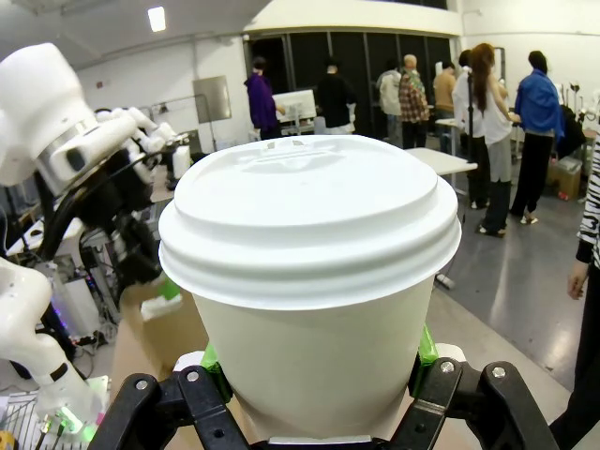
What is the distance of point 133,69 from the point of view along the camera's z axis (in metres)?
5.247

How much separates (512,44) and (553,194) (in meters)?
3.255

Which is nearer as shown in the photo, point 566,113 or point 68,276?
point 68,276

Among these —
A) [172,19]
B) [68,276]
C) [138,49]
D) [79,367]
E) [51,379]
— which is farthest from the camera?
[138,49]

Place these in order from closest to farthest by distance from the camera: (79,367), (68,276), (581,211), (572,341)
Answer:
(572,341) → (79,367) → (68,276) → (581,211)

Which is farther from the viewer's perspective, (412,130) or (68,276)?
(412,130)

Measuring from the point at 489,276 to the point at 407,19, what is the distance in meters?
6.394

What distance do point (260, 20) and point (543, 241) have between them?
18.959ft

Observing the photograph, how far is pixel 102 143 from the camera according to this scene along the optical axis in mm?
277

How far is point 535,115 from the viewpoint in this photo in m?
2.540

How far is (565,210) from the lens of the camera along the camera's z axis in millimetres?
3104

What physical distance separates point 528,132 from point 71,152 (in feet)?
11.700

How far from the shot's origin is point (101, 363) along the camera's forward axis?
6.048 ft

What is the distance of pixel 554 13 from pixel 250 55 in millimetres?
5600

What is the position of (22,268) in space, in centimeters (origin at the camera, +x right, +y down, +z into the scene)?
(-62.7, 8.0, 58.9)

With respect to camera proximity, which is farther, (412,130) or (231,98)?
(231,98)

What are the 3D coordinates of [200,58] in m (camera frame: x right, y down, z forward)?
(-1.874, -3.272, 5.662)

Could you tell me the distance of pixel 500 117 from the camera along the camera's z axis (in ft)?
7.644

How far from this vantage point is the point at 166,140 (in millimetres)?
2119

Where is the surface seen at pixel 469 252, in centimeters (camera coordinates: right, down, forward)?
(142.3, 16.5, 264.2)

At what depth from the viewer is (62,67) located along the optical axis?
0.282m

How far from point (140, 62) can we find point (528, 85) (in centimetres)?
603.2

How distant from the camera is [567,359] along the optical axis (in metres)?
1.397
